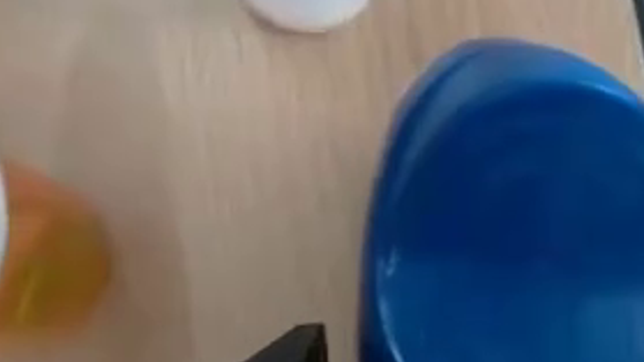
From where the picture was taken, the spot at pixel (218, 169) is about 6.9 in away.
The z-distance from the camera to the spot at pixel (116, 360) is 6.6 in.
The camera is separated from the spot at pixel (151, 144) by 7.0 in.
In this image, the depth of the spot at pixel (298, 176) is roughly 6.9 in.
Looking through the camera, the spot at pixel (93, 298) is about 6.6 in away.
